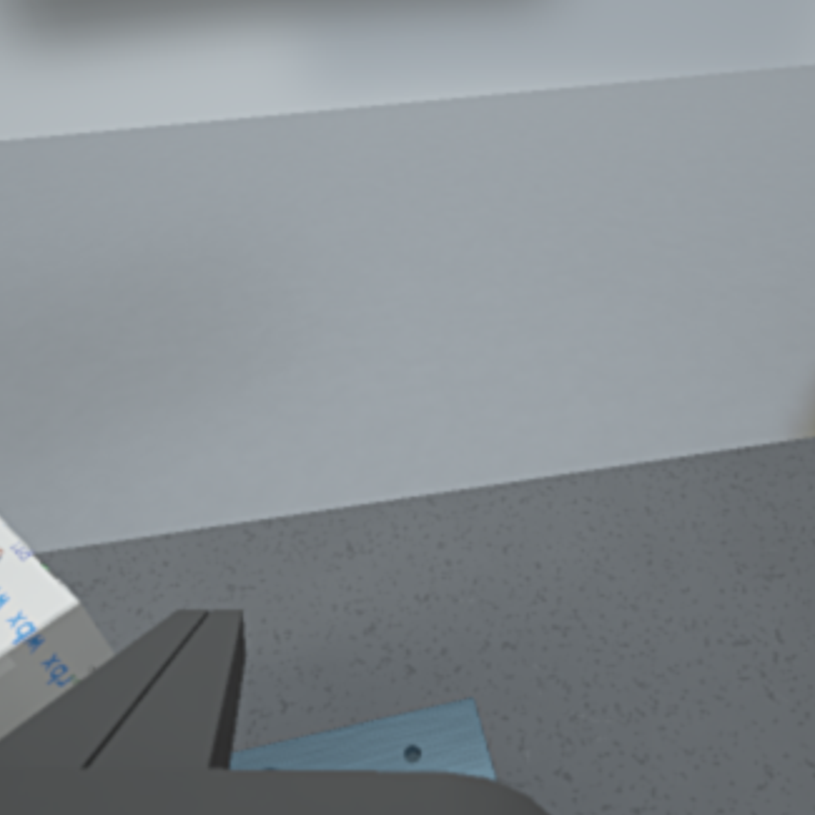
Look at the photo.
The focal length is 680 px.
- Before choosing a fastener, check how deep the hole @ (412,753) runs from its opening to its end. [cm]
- about 0.6 centimetres
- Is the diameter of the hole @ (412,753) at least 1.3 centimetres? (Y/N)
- N
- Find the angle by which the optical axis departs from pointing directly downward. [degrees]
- about 53°
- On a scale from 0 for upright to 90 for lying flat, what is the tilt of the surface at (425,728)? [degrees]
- about 90°
